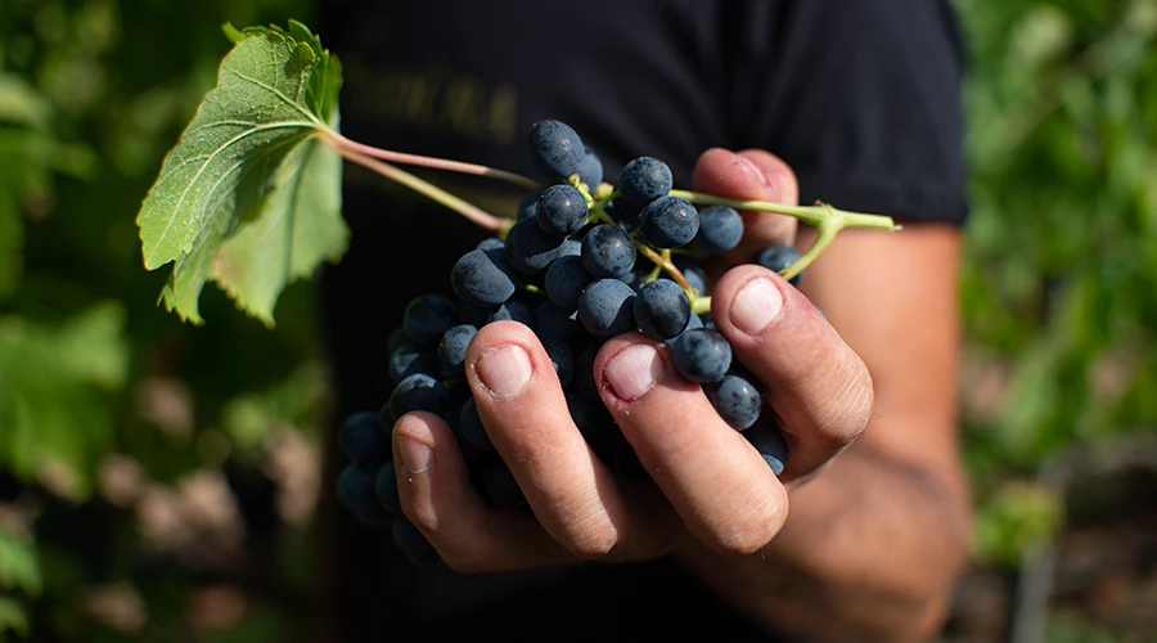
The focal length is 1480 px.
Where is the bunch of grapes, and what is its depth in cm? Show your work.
Position in the image: (570, 310)
Endpoints: (338, 484), (732, 210)
Span in pixels = √((732 − 338)² + (484 − 210)²) = 480 px
Physical span ≈ 10.7 cm
Depth = focal length × physical span / span in pixels = 1480 × 10.7 / 480 = 33.0 cm
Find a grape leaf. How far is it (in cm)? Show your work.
Position in the image: (252, 176)
Endpoints: (198, 323), (304, 25)
Span in pixels = √((304 − 198)² + (323 − 25)²) = 316 px
Physical span ≈ 7.4 cm
Depth = focal length × physical span / span in pixels = 1480 × 7.4 / 316 = 34.7 cm
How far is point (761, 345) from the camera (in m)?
0.314
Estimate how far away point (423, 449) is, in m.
0.324
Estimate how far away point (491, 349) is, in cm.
30.9
